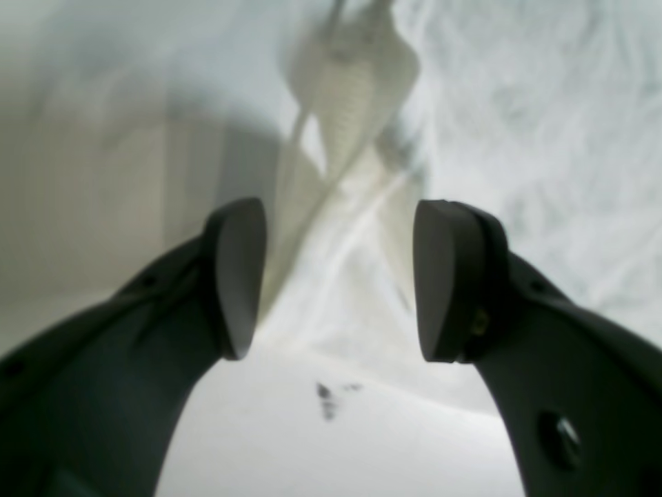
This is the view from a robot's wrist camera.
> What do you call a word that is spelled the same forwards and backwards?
A palindrome
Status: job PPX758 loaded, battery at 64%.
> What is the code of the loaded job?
PPX758
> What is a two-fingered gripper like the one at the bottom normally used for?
Grasping and holding objects
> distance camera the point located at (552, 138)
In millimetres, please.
177 millimetres.
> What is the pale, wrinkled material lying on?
A smooth white surface
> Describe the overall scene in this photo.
Two dark gripper fingers reach in from the lower corners over a pale, wrinkled piece of cloth. The cloth lies in folds on a white surface, with a small dark mark near the bottom. The picture is rather blurry.
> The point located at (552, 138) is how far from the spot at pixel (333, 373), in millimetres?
151 millimetres.
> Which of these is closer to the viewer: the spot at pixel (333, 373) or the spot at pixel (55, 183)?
The spot at pixel (55, 183).
